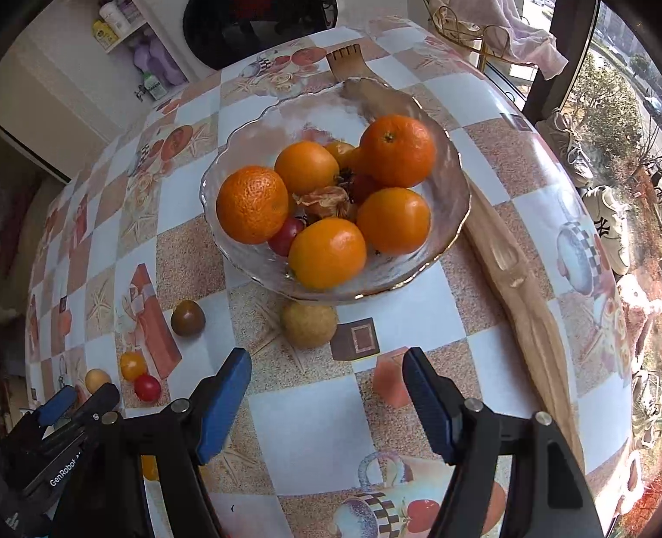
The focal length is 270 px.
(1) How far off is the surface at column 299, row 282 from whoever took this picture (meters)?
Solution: 0.122 m
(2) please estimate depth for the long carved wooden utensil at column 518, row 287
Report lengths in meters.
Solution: 0.117 m
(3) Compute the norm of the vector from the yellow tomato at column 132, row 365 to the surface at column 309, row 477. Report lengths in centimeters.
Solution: 13.7 cm
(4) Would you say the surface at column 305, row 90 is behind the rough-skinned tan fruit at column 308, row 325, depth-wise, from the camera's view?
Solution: yes
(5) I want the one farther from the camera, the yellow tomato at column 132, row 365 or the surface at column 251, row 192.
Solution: the yellow tomato at column 132, row 365
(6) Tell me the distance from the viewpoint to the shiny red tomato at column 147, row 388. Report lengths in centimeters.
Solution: 13.1 cm
